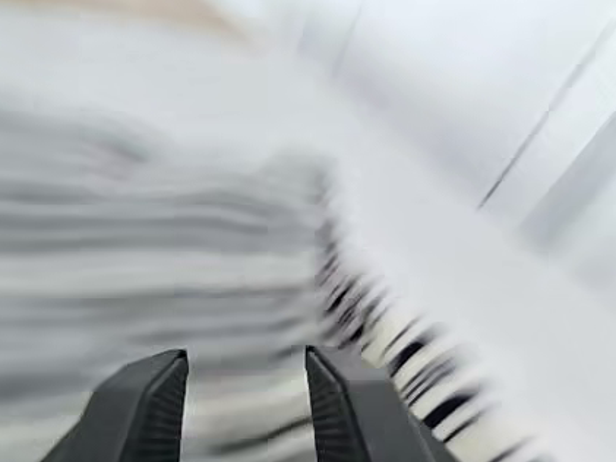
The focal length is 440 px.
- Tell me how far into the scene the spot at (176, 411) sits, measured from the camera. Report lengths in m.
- 0.085 meters.
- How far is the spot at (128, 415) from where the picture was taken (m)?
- 0.064 meters.
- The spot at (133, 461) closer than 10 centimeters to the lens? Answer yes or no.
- Yes.
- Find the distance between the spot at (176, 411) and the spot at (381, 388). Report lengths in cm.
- 4.3 centimeters.
